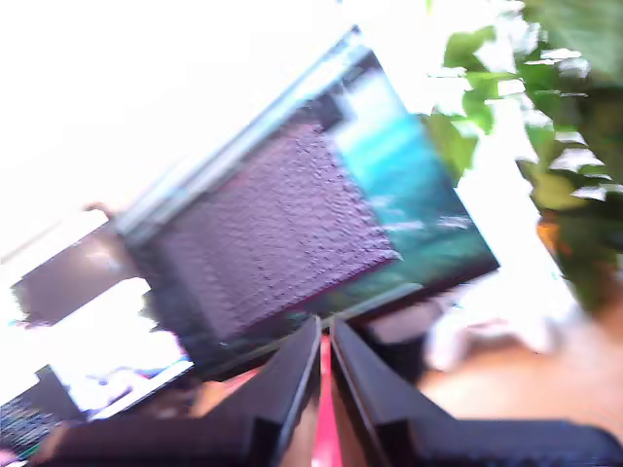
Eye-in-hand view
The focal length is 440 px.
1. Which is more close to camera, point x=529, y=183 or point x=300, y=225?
Between point x=529, y=183 and point x=300, y=225, the one closer to the camera is point x=529, y=183.
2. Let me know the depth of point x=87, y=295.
The camera sees point x=87, y=295 at a depth of 84.3 centimetres.
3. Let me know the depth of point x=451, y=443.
Point x=451, y=443 sits 5.4 centimetres from the camera.
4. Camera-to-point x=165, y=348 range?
The distance from the camera to point x=165, y=348 comes out to 86.4 centimetres.
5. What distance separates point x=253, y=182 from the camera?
Point x=253, y=182 lies at roughly 58.4 centimetres from the camera.
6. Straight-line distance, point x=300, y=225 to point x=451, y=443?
Between point x=300, y=225 and point x=451, y=443, the distance is 50.7 centimetres.
